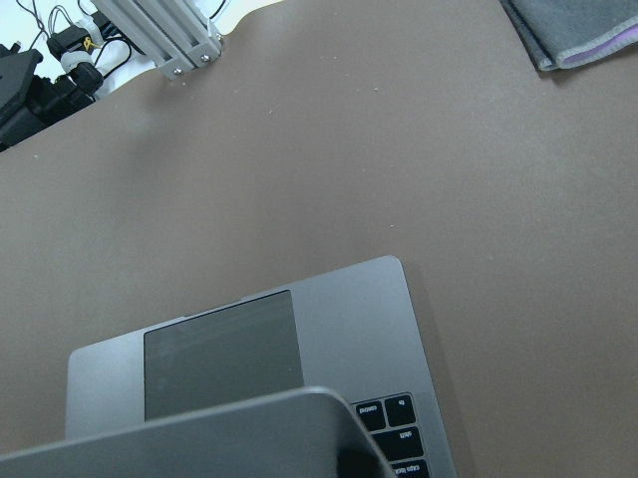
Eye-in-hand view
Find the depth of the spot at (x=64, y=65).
~633 millimetres

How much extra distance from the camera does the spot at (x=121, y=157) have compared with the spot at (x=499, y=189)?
~162 millimetres

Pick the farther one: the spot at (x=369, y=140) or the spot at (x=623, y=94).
the spot at (x=369, y=140)

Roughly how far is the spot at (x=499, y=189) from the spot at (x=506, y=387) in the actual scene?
~131 millimetres

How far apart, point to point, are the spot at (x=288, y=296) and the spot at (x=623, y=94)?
~268 millimetres

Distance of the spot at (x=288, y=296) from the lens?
~342 millimetres

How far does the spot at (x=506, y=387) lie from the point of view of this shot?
~277 millimetres

